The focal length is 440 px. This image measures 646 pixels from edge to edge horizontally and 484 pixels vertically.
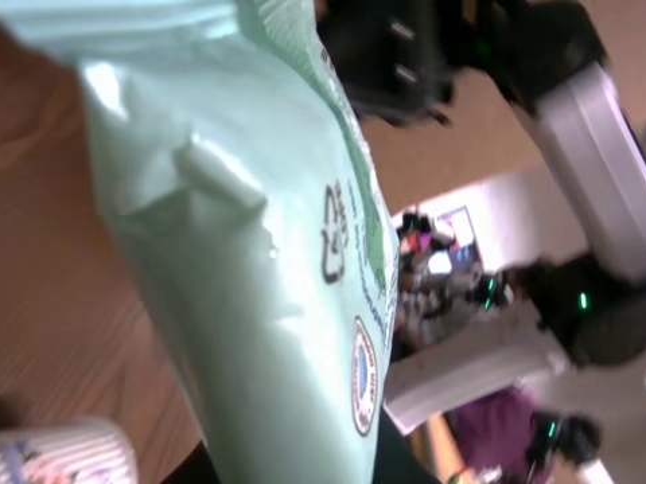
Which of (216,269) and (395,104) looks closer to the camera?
(216,269)

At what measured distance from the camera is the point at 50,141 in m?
0.39

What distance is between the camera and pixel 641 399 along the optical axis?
3382 mm

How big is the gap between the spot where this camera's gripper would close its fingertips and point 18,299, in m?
0.30

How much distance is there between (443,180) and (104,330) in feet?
2.40

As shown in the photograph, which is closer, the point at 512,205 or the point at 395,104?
the point at 395,104

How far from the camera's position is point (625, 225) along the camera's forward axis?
1.151 feet

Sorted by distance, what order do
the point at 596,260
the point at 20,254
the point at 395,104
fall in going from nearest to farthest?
the point at 395,104 < the point at 20,254 < the point at 596,260

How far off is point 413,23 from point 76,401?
34.0 centimetres

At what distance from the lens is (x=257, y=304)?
0.188 ft

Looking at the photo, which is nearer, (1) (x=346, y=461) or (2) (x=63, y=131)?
(1) (x=346, y=461)

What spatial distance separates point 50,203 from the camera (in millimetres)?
361

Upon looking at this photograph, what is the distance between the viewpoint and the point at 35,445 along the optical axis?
8.42 inches

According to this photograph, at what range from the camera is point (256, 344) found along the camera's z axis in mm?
57

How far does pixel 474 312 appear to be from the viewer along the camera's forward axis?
1592 mm

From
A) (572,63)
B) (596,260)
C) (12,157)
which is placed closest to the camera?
(572,63)

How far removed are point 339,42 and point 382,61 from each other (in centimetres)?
2.4

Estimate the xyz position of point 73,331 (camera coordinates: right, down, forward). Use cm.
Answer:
(-20.0, 7.2, 33.8)

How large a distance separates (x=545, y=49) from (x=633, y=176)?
0.12m

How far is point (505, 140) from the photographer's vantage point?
34.73 inches

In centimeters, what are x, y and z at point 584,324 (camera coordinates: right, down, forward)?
(21.9, 7.0, 37.5)

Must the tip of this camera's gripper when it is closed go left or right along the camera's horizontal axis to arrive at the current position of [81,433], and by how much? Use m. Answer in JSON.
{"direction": "left", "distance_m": 0.132}

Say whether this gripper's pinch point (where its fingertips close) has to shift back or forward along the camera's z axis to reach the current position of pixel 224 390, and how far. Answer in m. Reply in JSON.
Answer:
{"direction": "back", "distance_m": 0.037}

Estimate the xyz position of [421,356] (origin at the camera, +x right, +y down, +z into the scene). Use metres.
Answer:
(0.102, 0.120, 0.461)

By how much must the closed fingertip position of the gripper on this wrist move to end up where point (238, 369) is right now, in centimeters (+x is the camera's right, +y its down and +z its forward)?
(-0.5, -1.7, -3.8)

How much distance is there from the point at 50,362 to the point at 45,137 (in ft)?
0.67

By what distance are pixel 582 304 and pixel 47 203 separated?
46.4cm
